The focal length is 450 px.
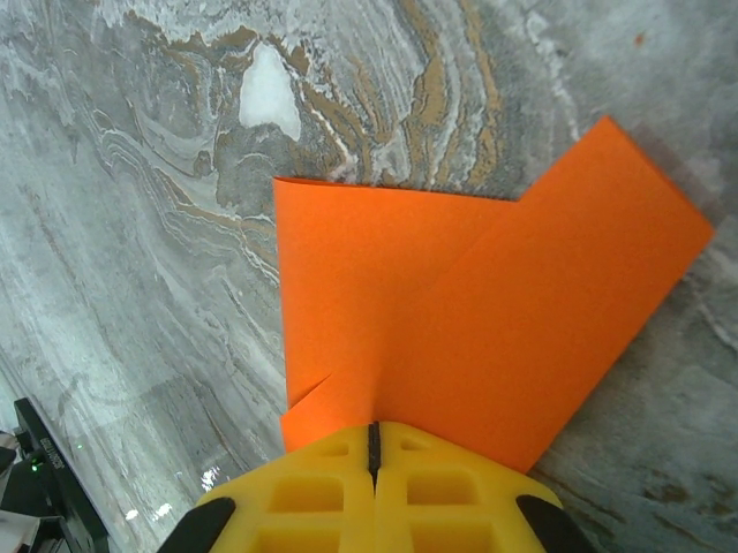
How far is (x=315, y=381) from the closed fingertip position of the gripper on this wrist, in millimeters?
21

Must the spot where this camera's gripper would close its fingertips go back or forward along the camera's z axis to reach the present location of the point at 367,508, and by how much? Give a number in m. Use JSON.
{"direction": "back", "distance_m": 0.033}

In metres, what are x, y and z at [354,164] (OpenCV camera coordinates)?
(-0.003, -0.021, 0.083)

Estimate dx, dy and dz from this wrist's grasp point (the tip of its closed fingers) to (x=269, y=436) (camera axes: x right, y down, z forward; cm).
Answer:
(-3.0, 1.0, 3.6)

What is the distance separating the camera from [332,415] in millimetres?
102

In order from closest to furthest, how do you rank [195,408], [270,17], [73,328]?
1. [270,17]
2. [195,408]
3. [73,328]

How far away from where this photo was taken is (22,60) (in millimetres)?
198

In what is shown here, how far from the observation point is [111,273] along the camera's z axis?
187 millimetres

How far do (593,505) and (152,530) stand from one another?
25.1 centimetres

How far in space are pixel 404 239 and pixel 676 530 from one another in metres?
0.06

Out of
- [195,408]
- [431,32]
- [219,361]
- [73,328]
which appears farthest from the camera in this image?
[73,328]

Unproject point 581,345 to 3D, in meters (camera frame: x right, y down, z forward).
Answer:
(0.029, 0.009, 0.062)

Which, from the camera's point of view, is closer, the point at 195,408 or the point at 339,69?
the point at 339,69

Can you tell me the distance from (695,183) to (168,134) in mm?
124

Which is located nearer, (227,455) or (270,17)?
(270,17)

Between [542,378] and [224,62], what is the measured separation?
9.4 centimetres

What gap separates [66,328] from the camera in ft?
0.86

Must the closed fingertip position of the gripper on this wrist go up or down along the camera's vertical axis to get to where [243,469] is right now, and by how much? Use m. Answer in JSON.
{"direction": "down", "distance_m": 0.027}

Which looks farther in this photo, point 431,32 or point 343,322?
point 343,322

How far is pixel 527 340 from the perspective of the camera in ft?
0.22

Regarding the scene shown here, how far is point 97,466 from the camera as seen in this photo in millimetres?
295

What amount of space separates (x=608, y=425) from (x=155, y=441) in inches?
7.76

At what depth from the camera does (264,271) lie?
11.1 cm

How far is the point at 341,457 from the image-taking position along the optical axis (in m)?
0.07

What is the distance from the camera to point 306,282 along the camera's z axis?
98 mm

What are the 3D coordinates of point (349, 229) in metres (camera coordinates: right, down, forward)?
(-0.004, -0.009, 0.086)
